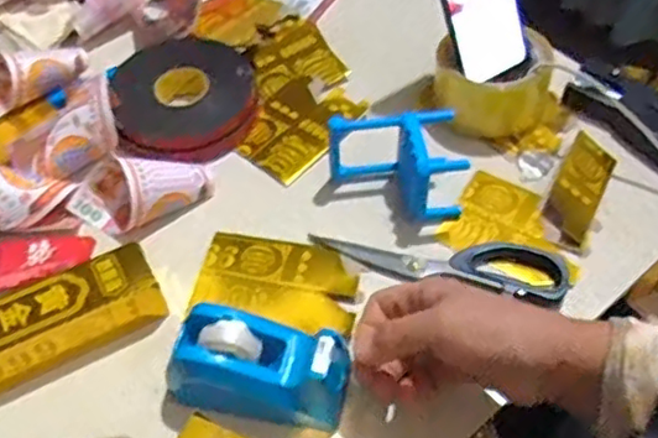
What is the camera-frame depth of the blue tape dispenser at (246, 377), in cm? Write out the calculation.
Edges: (172, 349), (349, 384)
True size parallel to the image plane ≈ 11.6 cm
Size in pixels = √((349 - 172)² + (384 - 349)²) = 180 px
Focal length ≈ 720 px
Distance = focal length · true size / size in pixels = 720 · 11.6 / 180 = 46.4 cm
